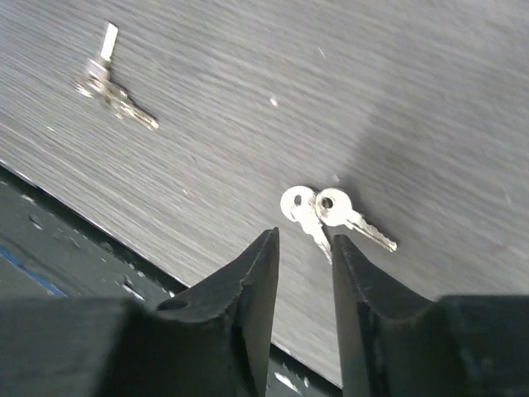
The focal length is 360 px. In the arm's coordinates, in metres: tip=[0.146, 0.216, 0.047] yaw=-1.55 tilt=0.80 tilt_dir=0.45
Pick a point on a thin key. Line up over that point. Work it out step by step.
Thin key: at (116, 99)
Spot straight below the gripper: (329, 223)
Gap right in the image ≈ -0.133 m
Gap up in the image ≈ 0.064 m
Image right, in the arm's axes = (cos(yaw), sin(yaw)) = (cos(-1.55), sin(-1.55)) = (0.021, -1.000)
Image up, in the arm's axes = (-sin(yaw), cos(yaw)) = (1.000, 0.021)
Move = gap right · image right + gap up · image up = -0.133 · (0.021, -1.000) + 0.064 · (1.000, 0.021) = (0.061, 0.134) m
Target = tip + move = (0.146, 0.216) + (0.061, 0.134) = (0.207, 0.350) m
Distance to move = √(0.061² + 0.134²) = 0.147 m
Lined up to begin with (within 0.02 m)? 0.147 ≥ 0.02, so no
